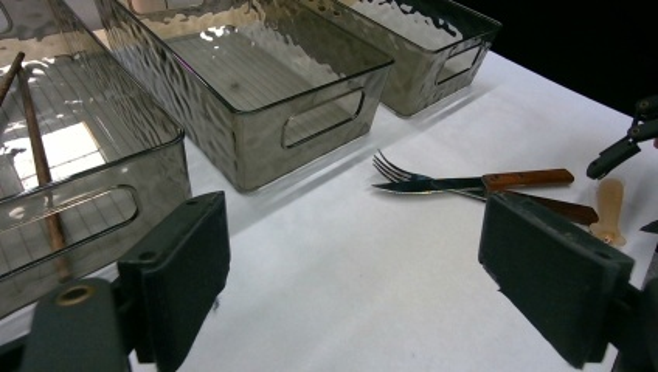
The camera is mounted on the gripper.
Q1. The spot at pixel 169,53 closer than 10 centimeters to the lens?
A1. no

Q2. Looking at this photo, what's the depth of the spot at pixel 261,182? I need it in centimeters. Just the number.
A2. 25.9

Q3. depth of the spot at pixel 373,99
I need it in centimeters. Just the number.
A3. 29.5

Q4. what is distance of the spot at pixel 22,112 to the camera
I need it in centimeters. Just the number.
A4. 27.6

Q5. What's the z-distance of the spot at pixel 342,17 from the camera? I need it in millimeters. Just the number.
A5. 359

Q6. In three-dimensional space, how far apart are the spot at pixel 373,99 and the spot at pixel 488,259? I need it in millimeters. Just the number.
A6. 223

